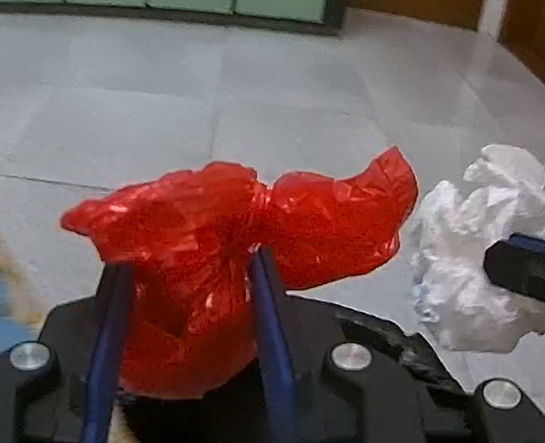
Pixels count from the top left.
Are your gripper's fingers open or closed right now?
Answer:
They look open.
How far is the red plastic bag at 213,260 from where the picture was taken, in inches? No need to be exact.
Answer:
5 inches
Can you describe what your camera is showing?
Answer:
A crumpled red plastic bag is near dark gripper fingers, with a crumpled white item to the right and a grey tiled floor behind.
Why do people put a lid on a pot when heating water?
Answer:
A lid traps heat so the water boils faster.
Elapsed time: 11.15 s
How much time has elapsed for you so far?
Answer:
11.15 seconds
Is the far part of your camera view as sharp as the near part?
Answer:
No, the background looks soft and blurry.
